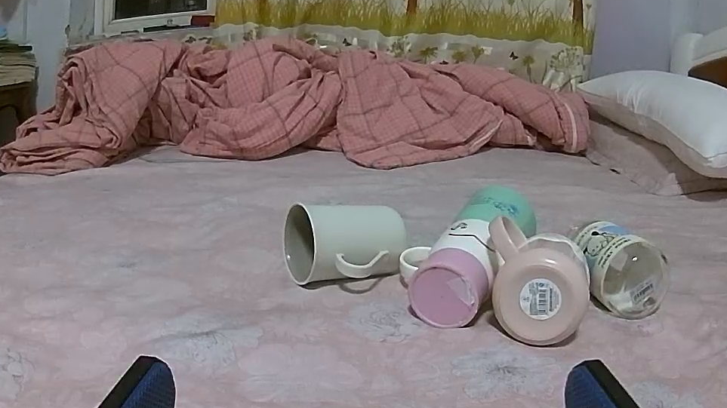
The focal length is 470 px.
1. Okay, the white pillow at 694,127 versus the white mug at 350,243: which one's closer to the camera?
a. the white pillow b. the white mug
b. the white mug
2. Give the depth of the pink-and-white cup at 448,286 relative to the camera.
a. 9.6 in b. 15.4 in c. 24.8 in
b. 15.4 in
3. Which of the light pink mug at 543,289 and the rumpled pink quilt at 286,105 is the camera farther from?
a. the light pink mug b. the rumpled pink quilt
b. the rumpled pink quilt
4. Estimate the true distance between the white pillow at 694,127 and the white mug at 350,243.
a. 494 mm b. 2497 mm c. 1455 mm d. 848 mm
d. 848 mm
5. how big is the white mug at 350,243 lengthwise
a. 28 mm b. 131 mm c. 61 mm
b. 131 mm
